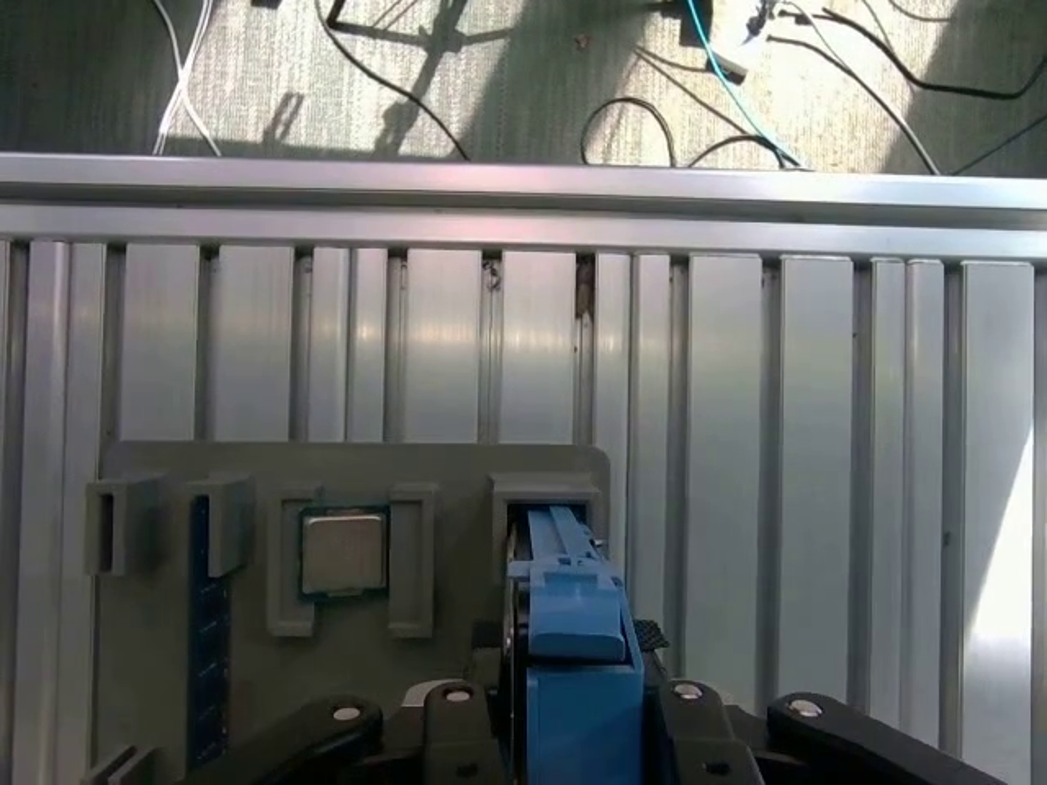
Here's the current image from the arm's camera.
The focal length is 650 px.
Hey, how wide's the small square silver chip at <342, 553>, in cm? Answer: around 3.2 cm
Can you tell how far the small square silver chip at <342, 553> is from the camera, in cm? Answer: around 25.4 cm
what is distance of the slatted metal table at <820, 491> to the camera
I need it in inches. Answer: around 10.9 in
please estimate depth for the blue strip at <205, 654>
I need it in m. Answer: around 0.246 m
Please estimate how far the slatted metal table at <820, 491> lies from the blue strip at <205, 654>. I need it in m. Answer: around 0.258 m
